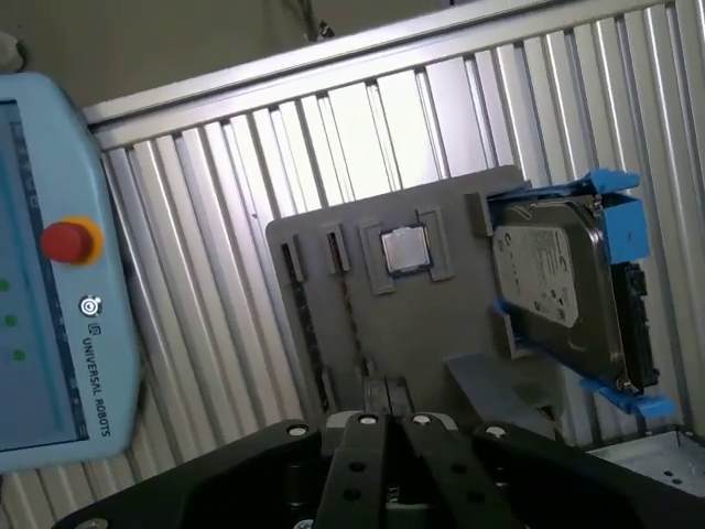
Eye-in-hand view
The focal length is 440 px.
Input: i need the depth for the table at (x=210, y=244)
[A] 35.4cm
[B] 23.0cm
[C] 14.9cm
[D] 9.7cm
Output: [A] 35.4cm
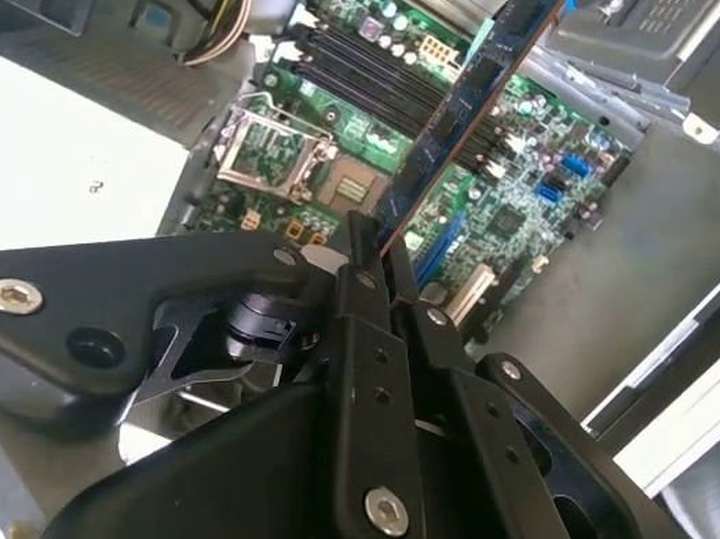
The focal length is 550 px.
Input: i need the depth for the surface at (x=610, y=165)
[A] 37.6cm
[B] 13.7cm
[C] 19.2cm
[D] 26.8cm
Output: [A] 37.6cm
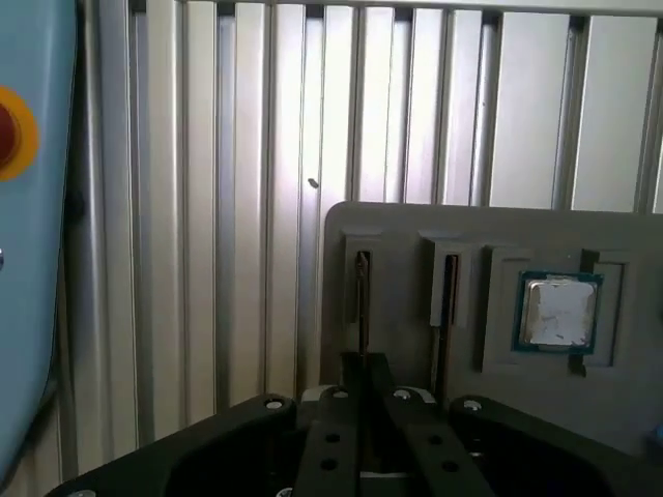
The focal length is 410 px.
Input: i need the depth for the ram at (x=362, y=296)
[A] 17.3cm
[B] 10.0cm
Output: [A] 17.3cm
